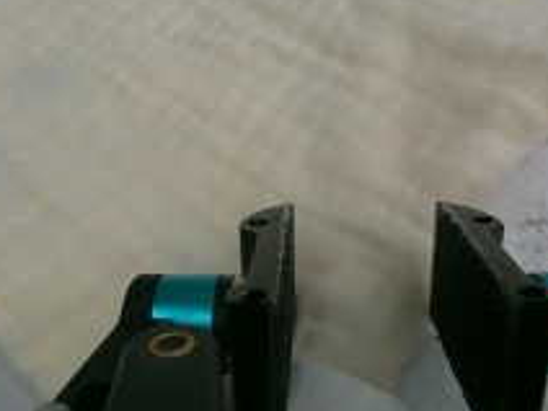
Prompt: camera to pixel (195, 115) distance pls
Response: 14.0 centimeters

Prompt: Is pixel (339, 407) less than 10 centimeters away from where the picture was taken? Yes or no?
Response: yes

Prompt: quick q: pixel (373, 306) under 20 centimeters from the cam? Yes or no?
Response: yes

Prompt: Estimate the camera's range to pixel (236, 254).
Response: 11.2 centimeters

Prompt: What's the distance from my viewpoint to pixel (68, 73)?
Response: 14.9 centimeters

